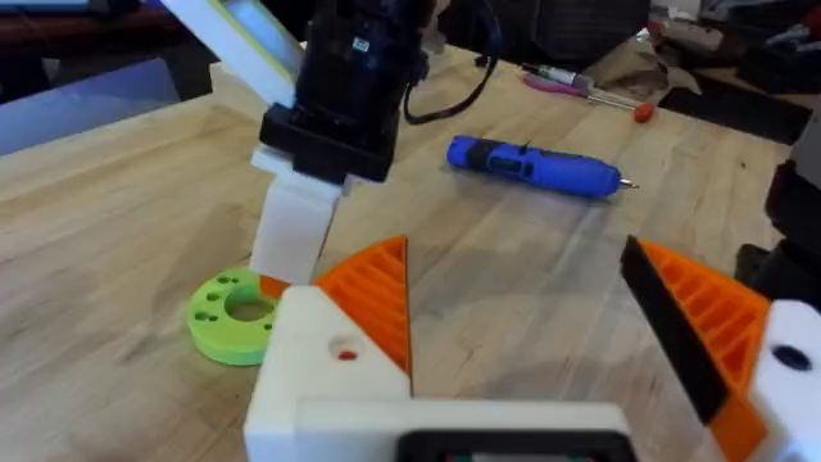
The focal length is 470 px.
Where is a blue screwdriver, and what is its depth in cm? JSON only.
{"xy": [571, 173], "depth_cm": 53.6}
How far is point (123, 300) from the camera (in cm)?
36.2
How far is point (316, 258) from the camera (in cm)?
26.5
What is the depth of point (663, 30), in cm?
144.1
